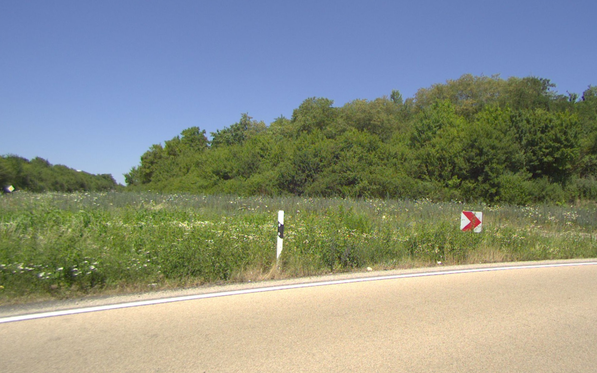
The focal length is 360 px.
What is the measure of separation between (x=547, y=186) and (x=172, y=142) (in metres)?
65.0

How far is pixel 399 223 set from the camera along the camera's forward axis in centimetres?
1114

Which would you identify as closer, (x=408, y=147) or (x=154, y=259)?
(x=154, y=259)

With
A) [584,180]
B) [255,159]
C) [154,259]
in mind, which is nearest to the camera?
[154,259]

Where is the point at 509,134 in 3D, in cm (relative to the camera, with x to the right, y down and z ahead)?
(2341, -548, 3887)

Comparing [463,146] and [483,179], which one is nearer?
[483,179]

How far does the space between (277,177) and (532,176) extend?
30039 mm

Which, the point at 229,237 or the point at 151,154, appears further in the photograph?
the point at 151,154

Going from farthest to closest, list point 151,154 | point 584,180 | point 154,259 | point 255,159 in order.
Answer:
point 151,154 > point 255,159 > point 584,180 > point 154,259

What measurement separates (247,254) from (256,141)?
52429 mm

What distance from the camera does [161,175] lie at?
207 feet

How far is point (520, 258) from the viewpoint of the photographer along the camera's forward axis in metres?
8.00

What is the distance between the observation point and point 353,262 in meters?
7.04

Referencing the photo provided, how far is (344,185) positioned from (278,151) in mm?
15060

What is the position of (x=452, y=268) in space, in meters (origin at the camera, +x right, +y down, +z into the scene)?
(2.98, 1.52, 6.78)

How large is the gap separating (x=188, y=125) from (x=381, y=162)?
47812mm

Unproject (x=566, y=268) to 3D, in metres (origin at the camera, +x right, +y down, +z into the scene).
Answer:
(5.41, 1.59, 6.96)

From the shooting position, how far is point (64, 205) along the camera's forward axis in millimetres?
15261

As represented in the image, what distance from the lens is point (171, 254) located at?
18.9ft

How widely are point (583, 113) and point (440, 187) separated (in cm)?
3271

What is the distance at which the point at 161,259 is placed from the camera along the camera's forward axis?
597 cm

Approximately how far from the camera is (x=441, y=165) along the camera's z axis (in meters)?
40.4

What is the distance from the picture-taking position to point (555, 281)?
5.96 metres
